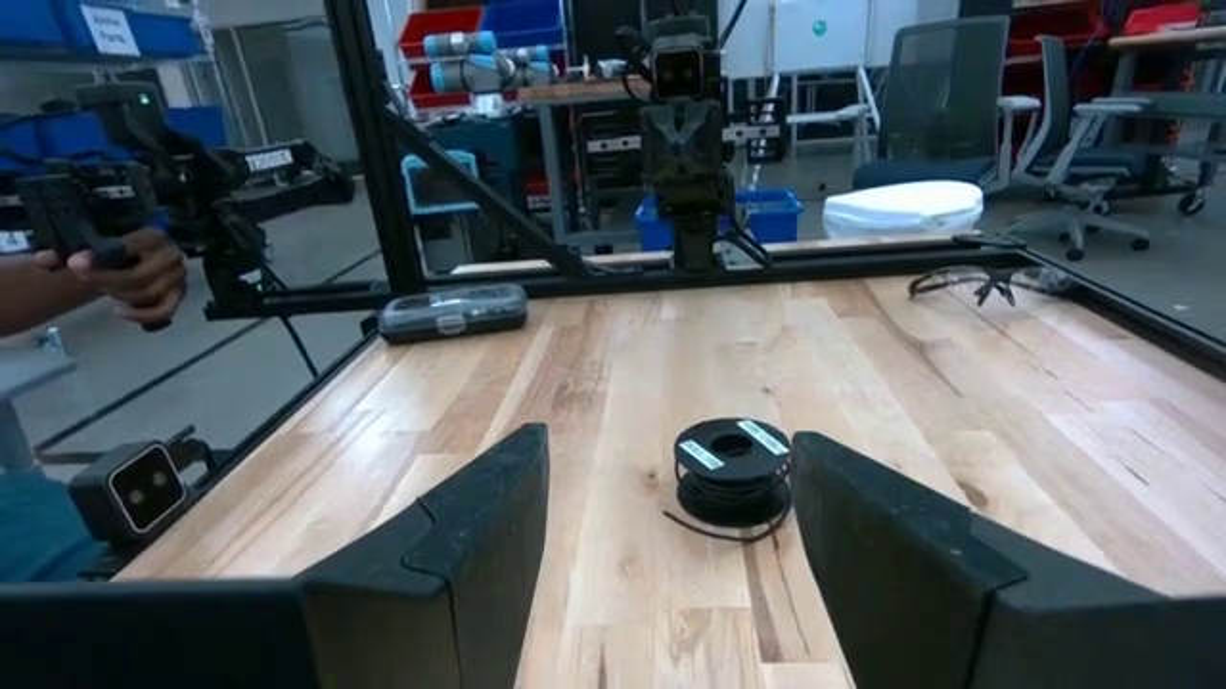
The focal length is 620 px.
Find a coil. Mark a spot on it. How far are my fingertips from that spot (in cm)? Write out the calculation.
Where the fingertips would meet: pixel (676, 453), depth: about 10.9 cm
Coil: pixel (732, 475), depth: about 33.5 cm
Ahead = object depth - fingertip depth = 33.5 - 10.9 = 22.6 cm
Right of the fingertips: about 5.2 cm
Down from the fingertips: about 5.1 cm
Straight-line distance = sqrt(ahead^2 + right^2 + down^2) = sqrt(22.6^2 + 5.2^2 + 5.1^2) = 23.7 cm
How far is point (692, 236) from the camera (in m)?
0.73
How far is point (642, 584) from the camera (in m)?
0.31
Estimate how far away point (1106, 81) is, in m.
3.44
